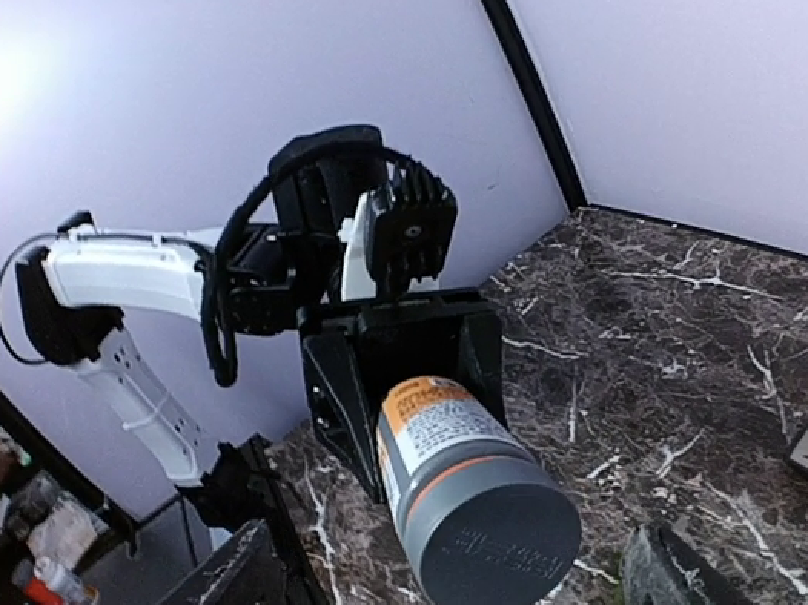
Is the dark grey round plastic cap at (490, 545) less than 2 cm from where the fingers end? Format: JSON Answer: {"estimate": false}
